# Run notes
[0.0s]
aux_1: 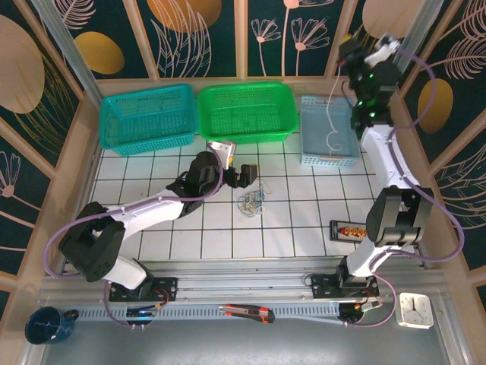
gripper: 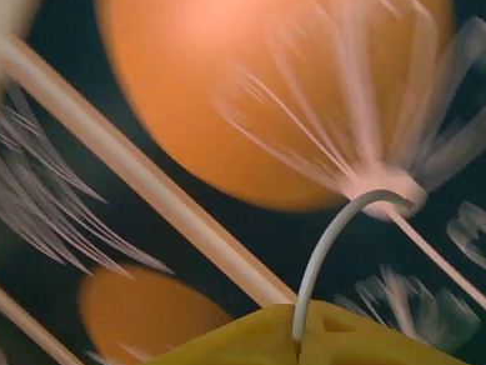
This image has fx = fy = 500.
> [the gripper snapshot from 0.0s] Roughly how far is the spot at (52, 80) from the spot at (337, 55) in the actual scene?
26.8 cm
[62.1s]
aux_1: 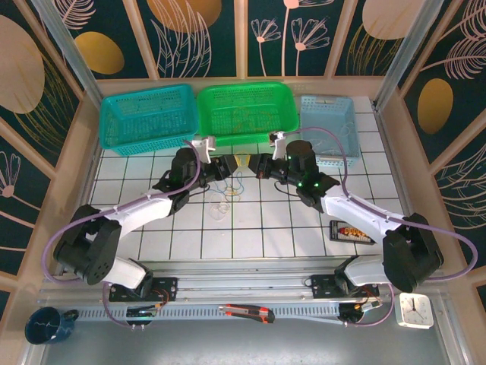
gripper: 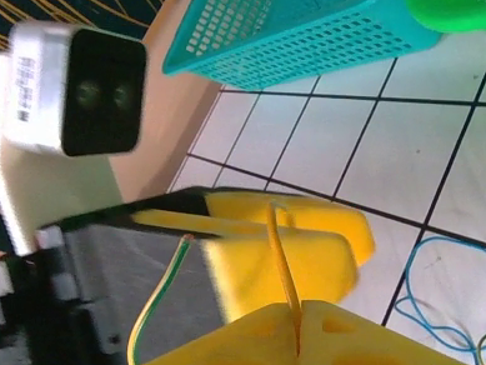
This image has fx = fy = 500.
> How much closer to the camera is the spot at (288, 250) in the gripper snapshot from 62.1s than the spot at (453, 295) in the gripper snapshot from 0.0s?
25.6 cm
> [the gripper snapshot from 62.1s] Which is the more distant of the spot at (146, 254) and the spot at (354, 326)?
The spot at (146, 254)
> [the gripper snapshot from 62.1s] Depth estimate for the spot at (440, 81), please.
38.5 cm
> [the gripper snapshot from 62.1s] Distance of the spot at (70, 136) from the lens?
15.8 cm
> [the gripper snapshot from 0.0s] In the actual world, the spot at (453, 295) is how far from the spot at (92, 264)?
37.5 cm
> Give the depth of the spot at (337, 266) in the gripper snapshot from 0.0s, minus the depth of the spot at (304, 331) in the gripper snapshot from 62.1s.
33.6 cm
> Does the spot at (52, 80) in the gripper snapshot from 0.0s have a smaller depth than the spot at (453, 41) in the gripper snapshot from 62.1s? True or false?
False
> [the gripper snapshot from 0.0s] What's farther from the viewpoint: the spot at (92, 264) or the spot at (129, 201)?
The spot at (92, 264)
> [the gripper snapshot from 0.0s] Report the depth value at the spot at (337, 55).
32.6 cm
